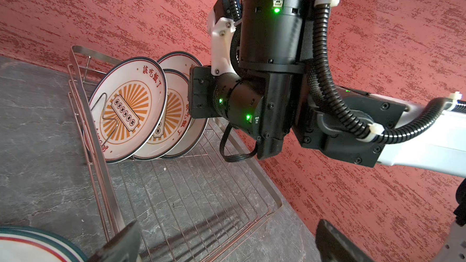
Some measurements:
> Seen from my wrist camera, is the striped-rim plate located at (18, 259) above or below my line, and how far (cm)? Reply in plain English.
Nudge it 8.9 centimeters down.
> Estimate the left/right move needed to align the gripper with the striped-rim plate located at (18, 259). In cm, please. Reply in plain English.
19.5 centimeters to the left, more or less.
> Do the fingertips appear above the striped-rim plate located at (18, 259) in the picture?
Yes.
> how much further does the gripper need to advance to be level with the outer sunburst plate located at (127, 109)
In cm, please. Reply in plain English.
23.2 centimeters forward.
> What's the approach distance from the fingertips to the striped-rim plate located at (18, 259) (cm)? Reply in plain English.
The striped-rim plate located at (18, 259) is 3.8 centimeters ahead.
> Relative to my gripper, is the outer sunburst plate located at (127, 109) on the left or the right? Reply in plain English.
The outer sunburst plate located at (127, 109)? left.
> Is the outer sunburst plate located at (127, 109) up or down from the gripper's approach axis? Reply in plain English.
In the gripper's frame, pointing straight at the outer sunburst plate located at (127, 109) requires the gripper to move down.
